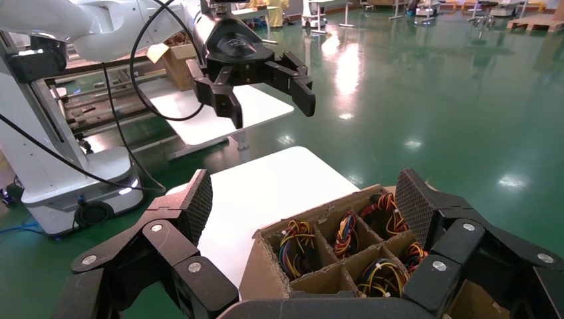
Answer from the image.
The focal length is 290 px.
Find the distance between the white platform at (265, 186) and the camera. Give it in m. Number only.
1.067
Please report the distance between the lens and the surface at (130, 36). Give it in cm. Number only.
52.4
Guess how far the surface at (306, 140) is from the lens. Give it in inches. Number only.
110.3
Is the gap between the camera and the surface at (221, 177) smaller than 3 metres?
yes
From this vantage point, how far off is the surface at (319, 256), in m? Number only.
0.490
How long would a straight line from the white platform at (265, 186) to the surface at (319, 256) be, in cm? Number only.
59.5
